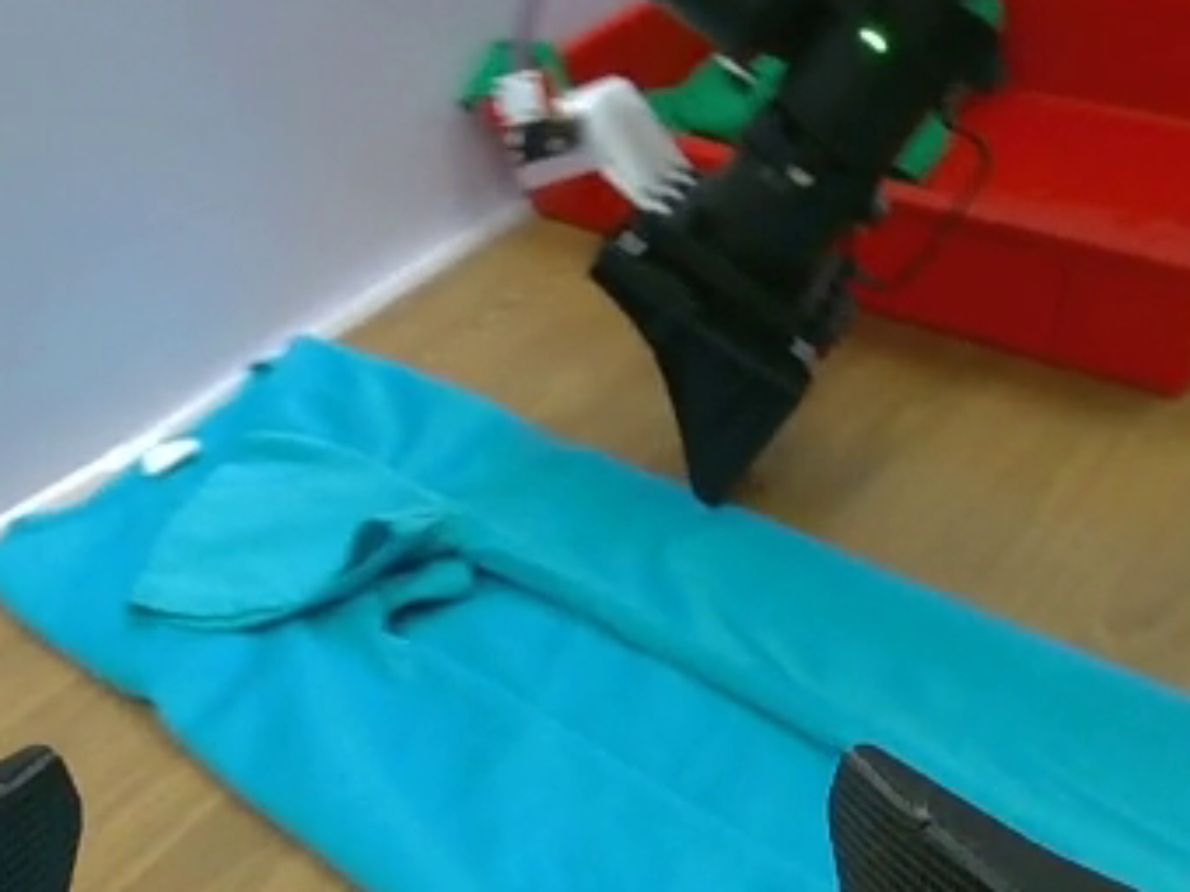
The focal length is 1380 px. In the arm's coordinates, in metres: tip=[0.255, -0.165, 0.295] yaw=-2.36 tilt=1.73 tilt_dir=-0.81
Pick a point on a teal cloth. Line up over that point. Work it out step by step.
Teal cloth: pixel (551, 697)
Going straight down, the gripper lands: below the picture
Error right in the picture ≈ -0.022 m
Error up in the picture ≈ 0.283 m
Picture right, in the arm's axes = (cos(yaw), sin(yaw)) = (cos(-2.36), sin(-2.36)) = (-0.710, -0.704)
Picture up, in the arm's axes = (-sin(yaw), cos(yaw)) = (0.704, -0.710)
Move = error right × picture right + error up × picture up = -0.022 × (-0.710, -0.704) + 0.283 × (0.704, -0.710) = (0.215, -0.185) m
Goal = tip + move = (0.255, -0.165) + (0.215, -0.185) = (0.470, -0.350) m
Length of the move = √(0.215² + (-0.185)²) = 0.284 m
Already lined up (within 0.02 m)? 0.284 ≥ 0.02, so no
